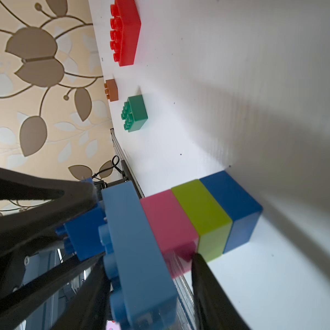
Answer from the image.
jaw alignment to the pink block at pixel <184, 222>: 0.7 in right and 0.9 in up
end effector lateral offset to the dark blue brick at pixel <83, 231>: 1.6 in left
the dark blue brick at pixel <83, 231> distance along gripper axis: 0.8 in
